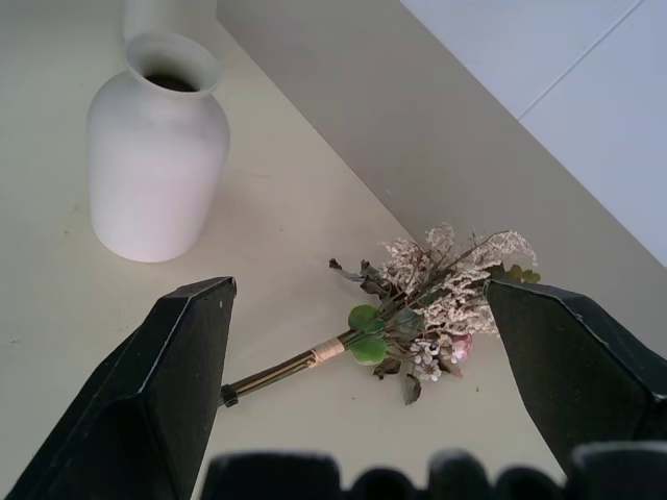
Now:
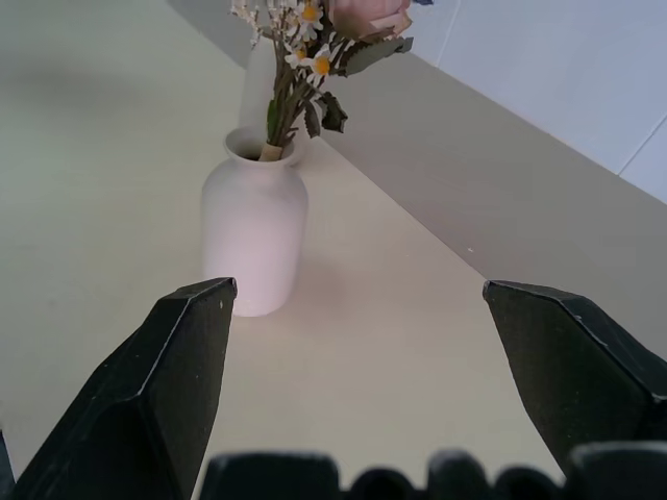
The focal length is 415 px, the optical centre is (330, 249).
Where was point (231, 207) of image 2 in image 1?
[132, 142]
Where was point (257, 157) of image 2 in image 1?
[167, 79]
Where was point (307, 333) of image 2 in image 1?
hidden
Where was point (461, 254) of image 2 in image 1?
[375, 194]
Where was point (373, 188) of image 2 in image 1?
[290, 109]
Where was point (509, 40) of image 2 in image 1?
out of view
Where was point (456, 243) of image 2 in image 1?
[372, 181]
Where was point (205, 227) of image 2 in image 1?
[93, 160]
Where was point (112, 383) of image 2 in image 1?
on the gripper
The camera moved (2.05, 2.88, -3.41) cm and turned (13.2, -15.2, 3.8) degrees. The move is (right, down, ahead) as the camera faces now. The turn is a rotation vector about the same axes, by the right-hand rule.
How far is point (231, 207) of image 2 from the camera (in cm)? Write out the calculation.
In image 1: (132, 142)
Lens distortion: small
With the camera's turn undone = (132, 142) rotated by (-13.2, 15.2, -3.8) degrees = (255, 253)
Parallax in y = 253 - 207 = 46 px
Pixels from centre = 253 - 249 = 4 px
Depth = (focal length · move down - pixels from centre · move ahead) / parallax = (415 · 2.88 - 4 · (-3.41)) / 46 = (1195.2 - (-13.64)) / 46 = 1208.84 / 46 = 26.3 cm
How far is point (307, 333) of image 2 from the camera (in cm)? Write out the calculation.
In image 1: hidden, so can't triangulate
Depth by eye ≈ 33.5 cm
